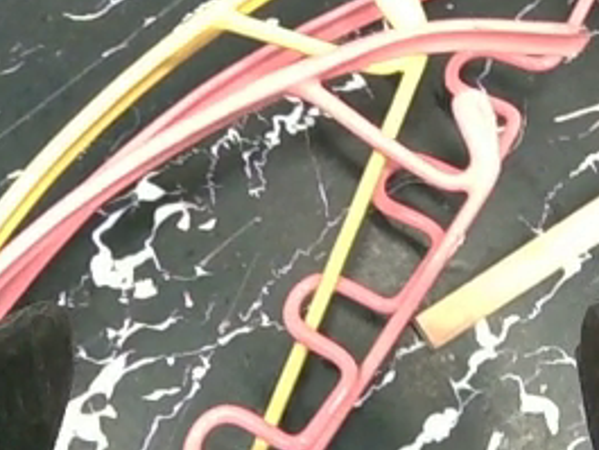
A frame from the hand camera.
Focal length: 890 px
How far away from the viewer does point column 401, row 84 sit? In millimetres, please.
approx. 293 mm
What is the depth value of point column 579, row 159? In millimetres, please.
approx. 303 mm
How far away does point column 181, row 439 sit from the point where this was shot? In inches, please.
approx. 11.9 in
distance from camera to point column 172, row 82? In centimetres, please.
approx. 32.0 cm
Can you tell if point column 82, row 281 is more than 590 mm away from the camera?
no
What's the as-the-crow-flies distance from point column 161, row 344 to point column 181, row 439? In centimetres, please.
approx. 3.2 cm
